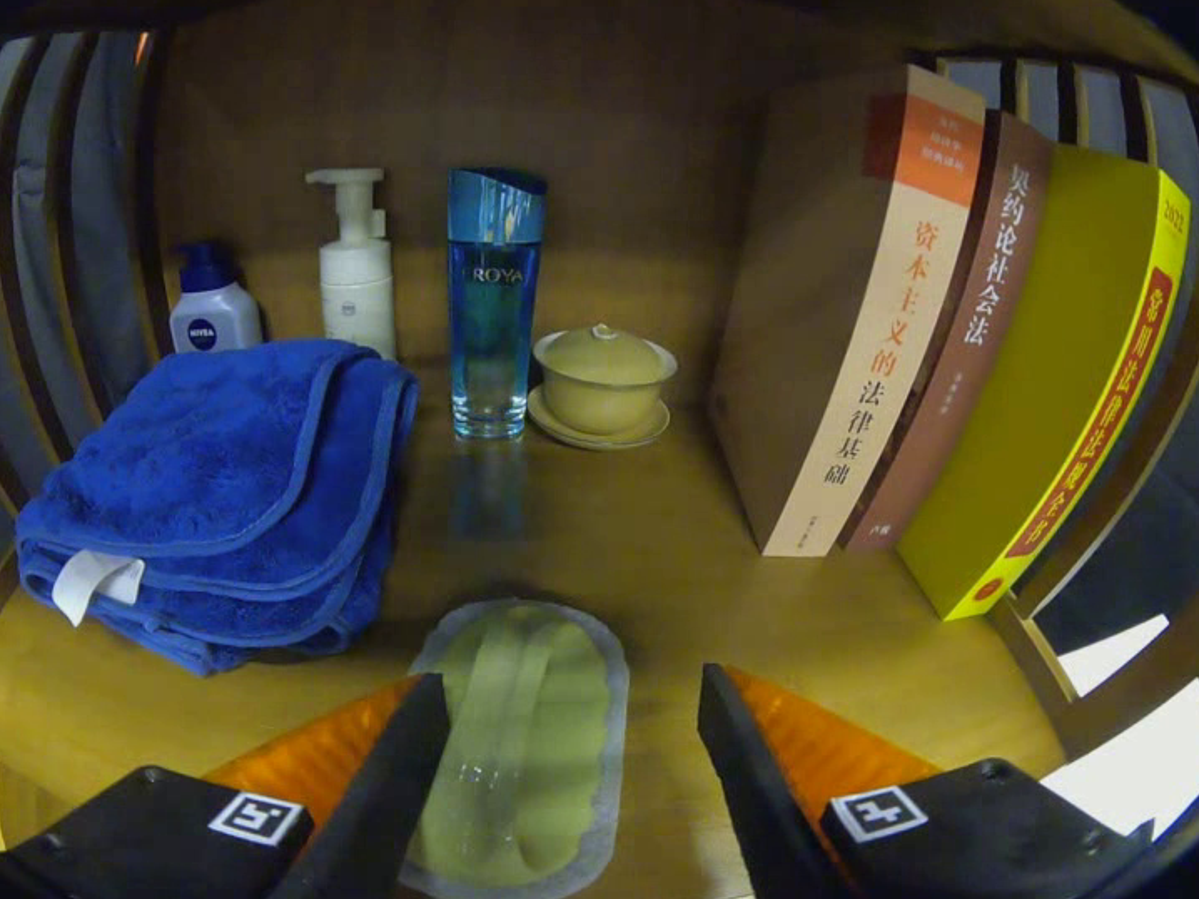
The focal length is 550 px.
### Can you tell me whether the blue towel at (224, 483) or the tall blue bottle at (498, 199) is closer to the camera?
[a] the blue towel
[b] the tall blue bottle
[a]

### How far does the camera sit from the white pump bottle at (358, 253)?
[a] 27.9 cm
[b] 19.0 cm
[a]

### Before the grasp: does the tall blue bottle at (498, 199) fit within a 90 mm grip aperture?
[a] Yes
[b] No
[a]

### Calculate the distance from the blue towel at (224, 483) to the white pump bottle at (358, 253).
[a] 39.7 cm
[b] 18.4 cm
[b]

